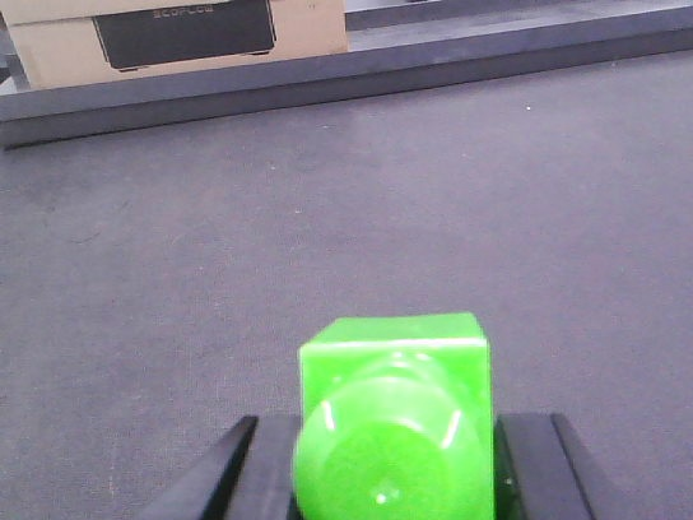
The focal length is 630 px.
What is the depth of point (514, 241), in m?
0.726
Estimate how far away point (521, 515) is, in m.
0.087
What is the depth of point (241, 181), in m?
0.854
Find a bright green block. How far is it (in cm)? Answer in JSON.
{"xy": [395, 445], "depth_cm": 8.7}
